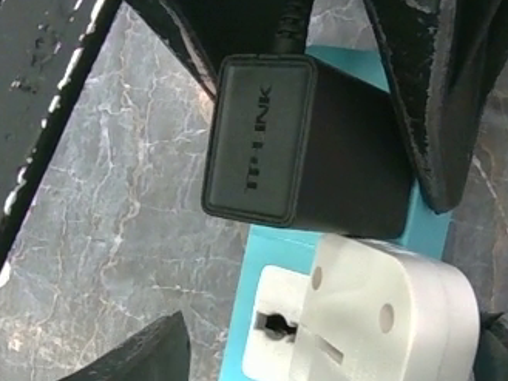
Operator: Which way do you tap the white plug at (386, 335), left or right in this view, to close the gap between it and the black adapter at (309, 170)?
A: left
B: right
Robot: A
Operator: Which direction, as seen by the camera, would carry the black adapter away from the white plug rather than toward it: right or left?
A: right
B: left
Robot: B
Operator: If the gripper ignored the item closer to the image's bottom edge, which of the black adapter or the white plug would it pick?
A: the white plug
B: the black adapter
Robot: B
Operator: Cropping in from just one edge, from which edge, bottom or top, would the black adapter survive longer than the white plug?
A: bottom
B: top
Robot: A
